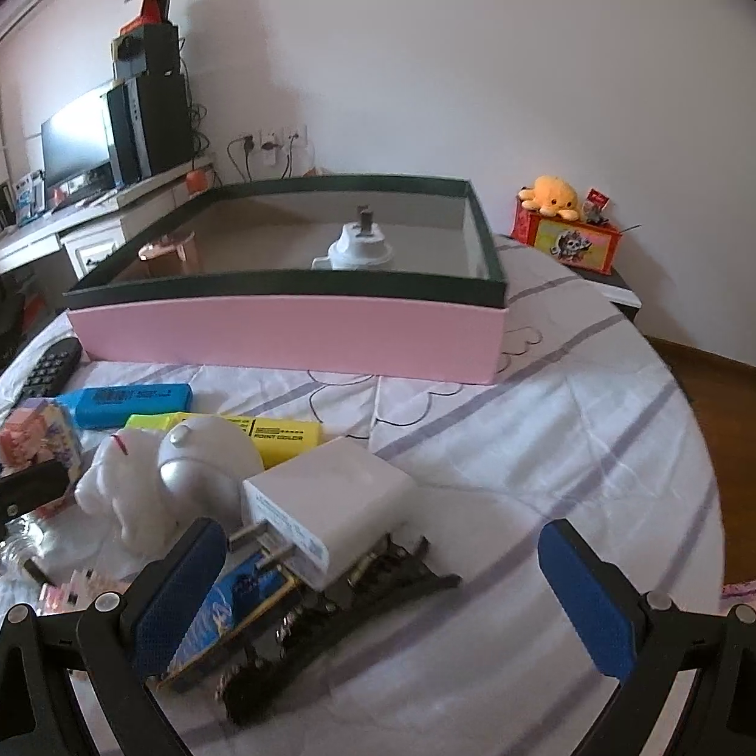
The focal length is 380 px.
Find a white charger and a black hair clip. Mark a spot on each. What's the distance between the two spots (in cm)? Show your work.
White charger: pixel (326, 505), depth ≈ 11.0 cm
Black hair clip: pixel (326, 632), depth ≈ 10.3 cm
Difference in the image plane ≈ 4.1 cm
Depth difference = 11.0 − 10.3 = 0.7 cm
Total distance = √(difference in the image plane² + depth difference²) = √(4.1² + 0.7²) = 4.2 cm
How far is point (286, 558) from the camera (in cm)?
11.2
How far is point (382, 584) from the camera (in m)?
0.115
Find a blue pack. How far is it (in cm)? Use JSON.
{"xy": [223, 614], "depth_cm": 10.1}
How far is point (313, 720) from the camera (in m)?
0.086
